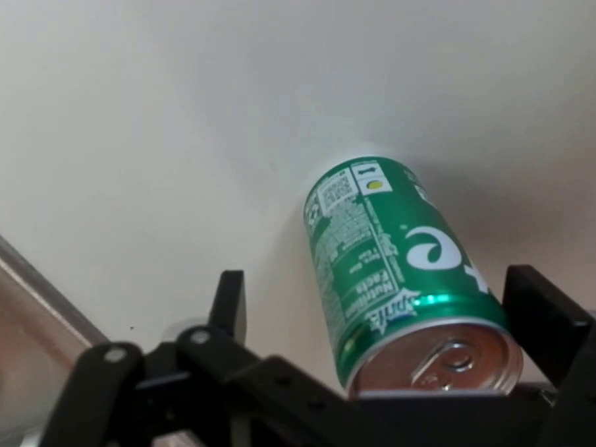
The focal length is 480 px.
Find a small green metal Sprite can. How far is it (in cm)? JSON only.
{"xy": [421, 338], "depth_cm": 13.5}
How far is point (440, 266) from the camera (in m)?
0.146
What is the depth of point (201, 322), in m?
0.246
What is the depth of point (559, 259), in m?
0.240
